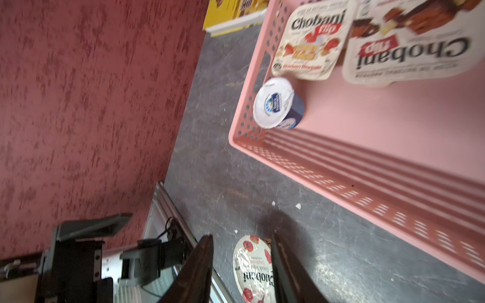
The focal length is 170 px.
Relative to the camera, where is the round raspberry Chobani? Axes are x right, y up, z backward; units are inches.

(0.8, -6.6, -10.8)

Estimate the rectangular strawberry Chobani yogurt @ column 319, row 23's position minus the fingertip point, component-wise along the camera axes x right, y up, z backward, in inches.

(4.6, 8.7, -6.0)

